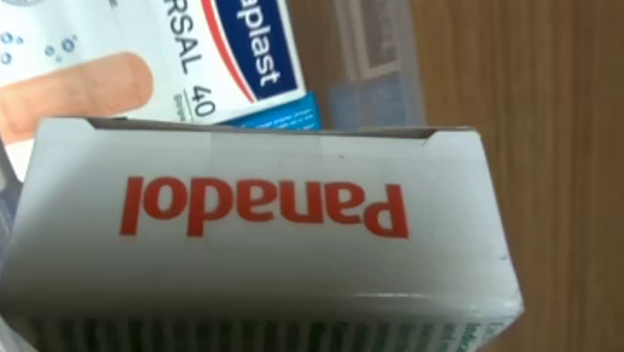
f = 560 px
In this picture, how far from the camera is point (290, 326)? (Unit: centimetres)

5 cm

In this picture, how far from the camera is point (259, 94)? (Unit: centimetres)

21 cm

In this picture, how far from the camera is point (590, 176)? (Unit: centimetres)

33 cm

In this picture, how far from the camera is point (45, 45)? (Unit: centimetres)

18 cm

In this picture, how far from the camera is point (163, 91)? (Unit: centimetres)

19 cm

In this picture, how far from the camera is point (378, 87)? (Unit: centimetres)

27 cm

